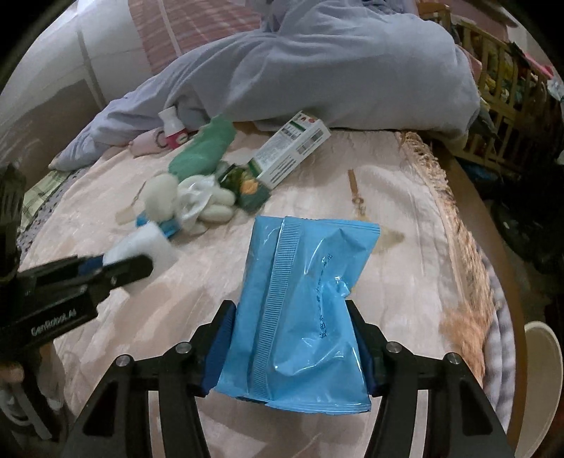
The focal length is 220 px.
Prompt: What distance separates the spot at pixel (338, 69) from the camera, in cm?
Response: About 17.3 centimeters from the camera.

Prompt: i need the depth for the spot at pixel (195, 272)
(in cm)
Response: Depth: 21.0 centimeters.

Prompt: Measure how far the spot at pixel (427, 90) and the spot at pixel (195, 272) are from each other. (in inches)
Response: Just about 13.2 inches.

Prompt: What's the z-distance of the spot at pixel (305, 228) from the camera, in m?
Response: 0.106 meters or so.

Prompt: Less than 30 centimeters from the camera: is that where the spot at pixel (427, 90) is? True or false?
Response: True

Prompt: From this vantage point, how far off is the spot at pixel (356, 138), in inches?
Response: 9.7 inches, roughly.

